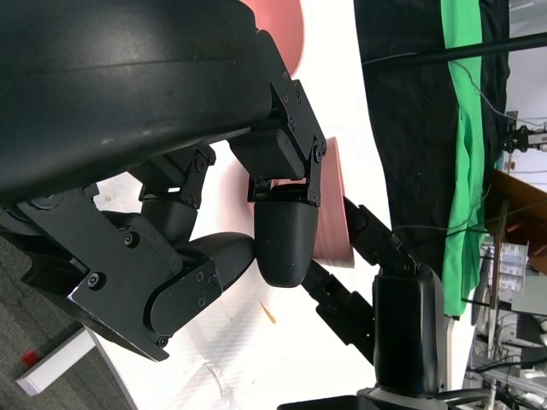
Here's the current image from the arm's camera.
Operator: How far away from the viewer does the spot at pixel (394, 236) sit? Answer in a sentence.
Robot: The depth is 9.0 inches.
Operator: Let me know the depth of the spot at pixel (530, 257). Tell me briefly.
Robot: Somewhere near 38.9 inches.
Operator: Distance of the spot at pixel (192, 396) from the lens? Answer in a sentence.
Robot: Its depth is about 12.1 inches.
